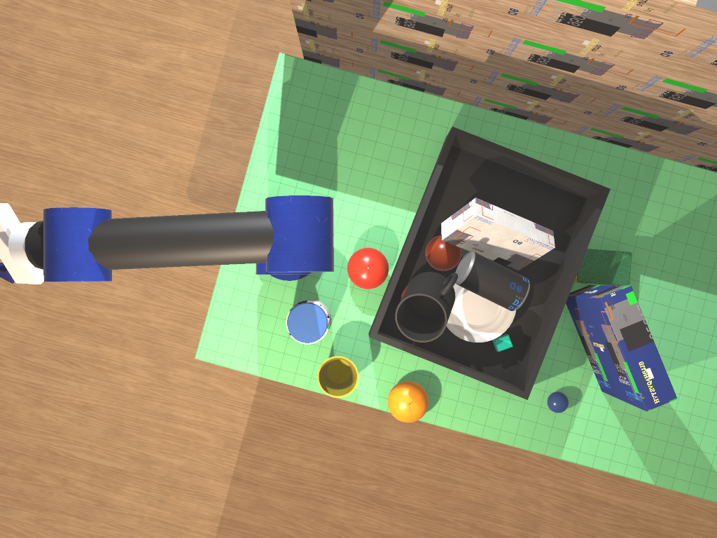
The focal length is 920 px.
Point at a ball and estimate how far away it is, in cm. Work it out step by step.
Location: (442, 254)
Edge pixels: (427, 245), (457, 264)
Size in pixels = sqrt((457 - 427)**2 + (264 - 245)**2) = 36 px
Physical size ~ 6.5 cm
Depth = focal length * physical size / size in pixels = 920 * 6.5 / 36 = 166.1 cm
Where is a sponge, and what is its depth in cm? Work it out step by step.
Location: (605, 267)
Edge pixels: (580, 265), (630, 269)
Size in pixels = sqrt((630 - 580)**2 + (269 - 265)**2) = 50 px
Physical size ~ 9.2 cm
Depth = focal length * physical size / size in pixels = 920 * 9.2 / 50 = 169.3 cm
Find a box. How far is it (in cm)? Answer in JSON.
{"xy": [620, 345], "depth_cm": 146.8}
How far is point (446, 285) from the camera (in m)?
1.61
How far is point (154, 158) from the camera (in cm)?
264.4
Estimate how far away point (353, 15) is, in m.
1.75
